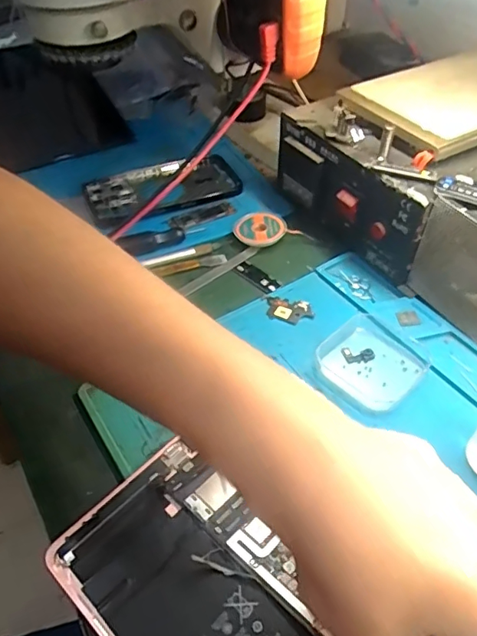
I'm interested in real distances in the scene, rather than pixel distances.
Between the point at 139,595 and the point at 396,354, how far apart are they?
0.723 feet

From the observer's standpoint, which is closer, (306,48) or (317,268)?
(306,48)

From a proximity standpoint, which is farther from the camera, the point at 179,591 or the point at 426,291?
the point at 426,291

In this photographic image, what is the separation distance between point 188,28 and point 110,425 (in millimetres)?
350

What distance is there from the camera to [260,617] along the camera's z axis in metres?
0.242

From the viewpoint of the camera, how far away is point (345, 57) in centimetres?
61.7

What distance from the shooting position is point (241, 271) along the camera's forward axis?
1.385 ft

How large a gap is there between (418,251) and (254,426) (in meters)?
0.266

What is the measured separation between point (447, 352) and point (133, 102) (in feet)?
1.529

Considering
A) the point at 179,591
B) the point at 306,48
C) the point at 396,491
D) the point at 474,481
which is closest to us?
the point at 396,491

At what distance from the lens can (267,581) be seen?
0.251m

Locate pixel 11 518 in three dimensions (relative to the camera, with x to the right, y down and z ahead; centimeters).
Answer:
(-52.8, 46.7, 118.6)

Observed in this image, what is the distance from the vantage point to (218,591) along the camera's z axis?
0.820ft

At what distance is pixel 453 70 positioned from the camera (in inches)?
17.38

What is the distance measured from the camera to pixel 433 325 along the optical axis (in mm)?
371

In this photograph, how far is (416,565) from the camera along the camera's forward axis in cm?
15.6

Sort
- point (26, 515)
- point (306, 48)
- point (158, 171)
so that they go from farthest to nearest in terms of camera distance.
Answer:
point (26, 515) > point (158, 171) > point (306, 48)

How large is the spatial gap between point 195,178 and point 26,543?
1.038 meters

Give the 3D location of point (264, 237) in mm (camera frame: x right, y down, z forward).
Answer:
(22, -69, 437)

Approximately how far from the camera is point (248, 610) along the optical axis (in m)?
0.244

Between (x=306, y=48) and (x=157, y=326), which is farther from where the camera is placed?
(x=306, y=48)

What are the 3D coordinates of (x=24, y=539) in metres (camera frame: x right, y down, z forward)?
(-0.497, 0.513, 1.181)

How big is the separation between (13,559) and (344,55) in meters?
1.216
